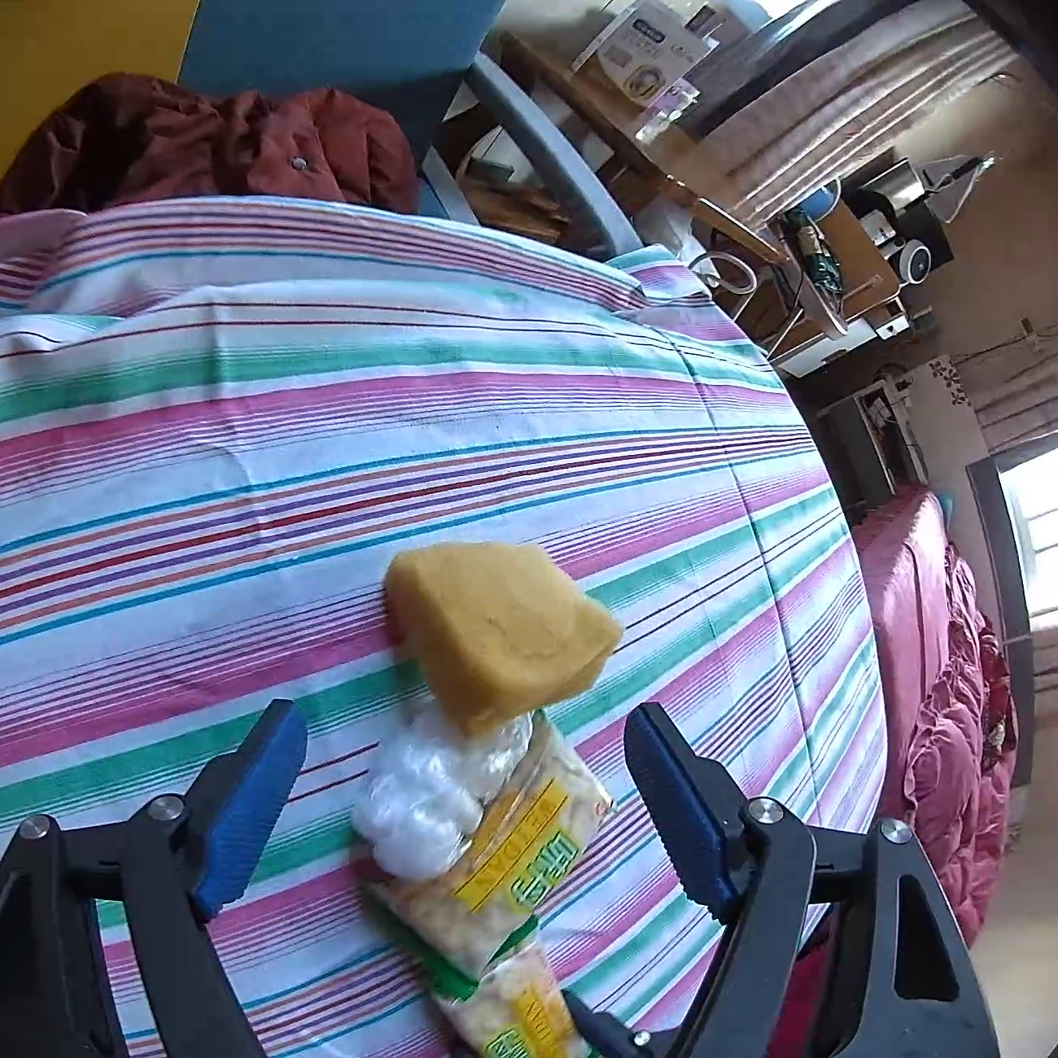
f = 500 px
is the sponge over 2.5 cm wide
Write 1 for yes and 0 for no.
1
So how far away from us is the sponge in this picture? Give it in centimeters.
15.1
